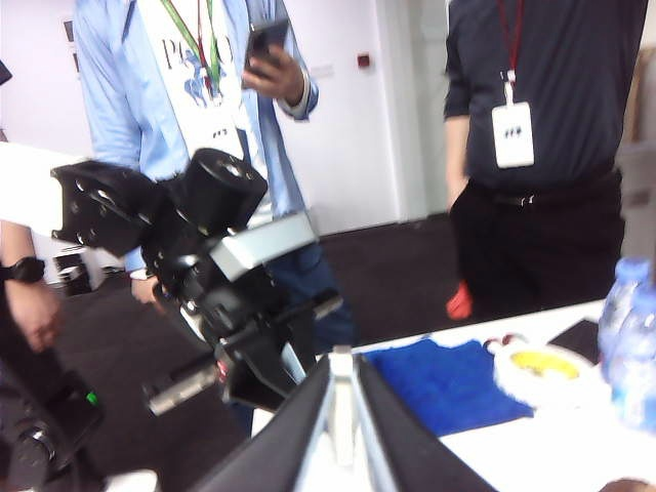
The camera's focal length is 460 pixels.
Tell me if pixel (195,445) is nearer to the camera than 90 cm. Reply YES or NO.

NO

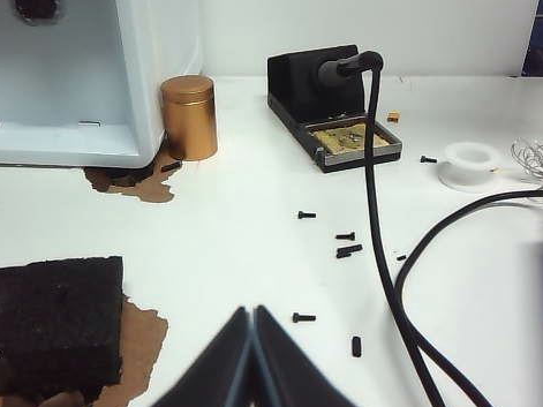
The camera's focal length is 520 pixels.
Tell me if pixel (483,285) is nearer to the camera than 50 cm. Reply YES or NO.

YES

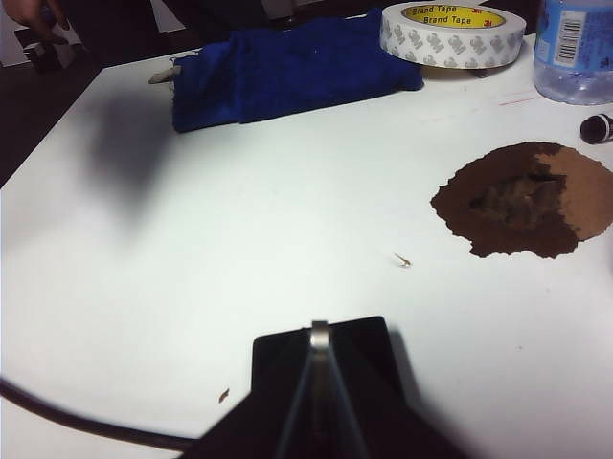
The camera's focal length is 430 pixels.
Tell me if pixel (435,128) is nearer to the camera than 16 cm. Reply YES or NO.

NO

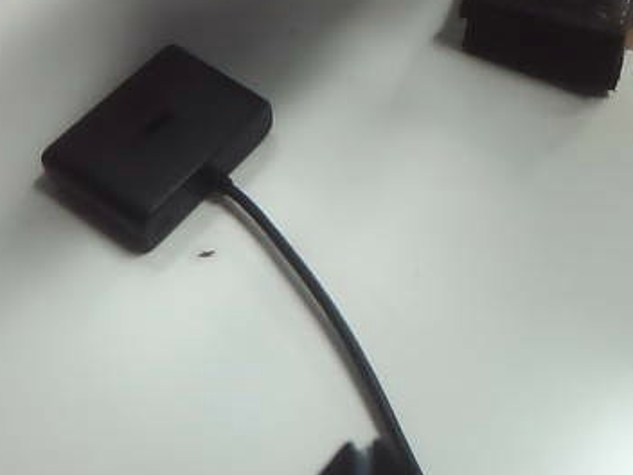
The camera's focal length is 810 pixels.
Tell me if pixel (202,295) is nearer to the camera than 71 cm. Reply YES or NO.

YES

